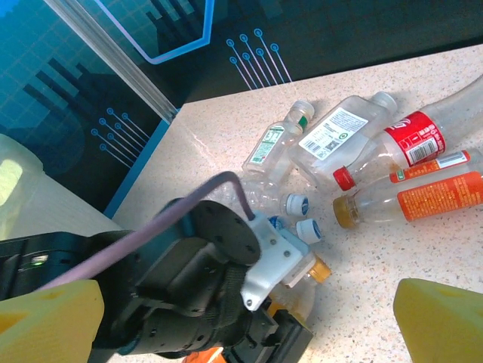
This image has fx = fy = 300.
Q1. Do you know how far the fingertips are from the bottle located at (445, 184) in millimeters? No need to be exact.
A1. 287

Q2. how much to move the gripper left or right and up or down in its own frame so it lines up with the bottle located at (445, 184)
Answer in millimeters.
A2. right 201 and down 58

